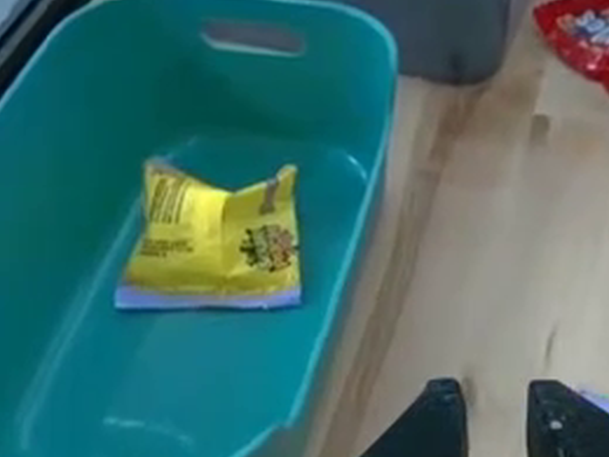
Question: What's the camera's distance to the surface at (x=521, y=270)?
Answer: 31.5 centimeters from the camera.

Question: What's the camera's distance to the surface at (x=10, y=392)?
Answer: 31.5 centimeters from the camera.

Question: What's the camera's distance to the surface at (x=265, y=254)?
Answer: 33.0 centimeters from the camera.

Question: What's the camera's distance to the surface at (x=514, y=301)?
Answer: 30.7 centimeters from the camera.

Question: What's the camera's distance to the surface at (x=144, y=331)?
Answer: 33.0 centimeters from the camera.

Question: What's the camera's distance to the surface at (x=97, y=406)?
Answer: 31.4 centimeters from the camera.

